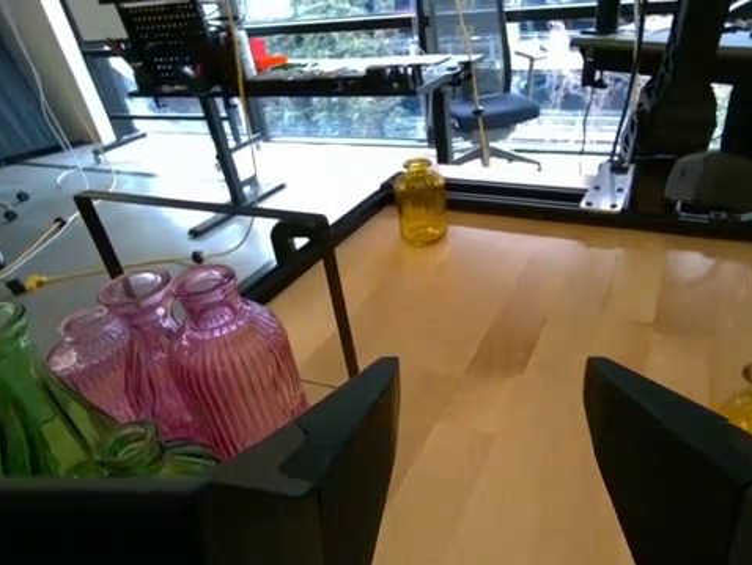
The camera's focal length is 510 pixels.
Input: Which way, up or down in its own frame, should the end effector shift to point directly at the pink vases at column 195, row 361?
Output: down
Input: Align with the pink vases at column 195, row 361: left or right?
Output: left
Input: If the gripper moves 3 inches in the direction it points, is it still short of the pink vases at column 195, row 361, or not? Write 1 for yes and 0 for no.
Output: 1
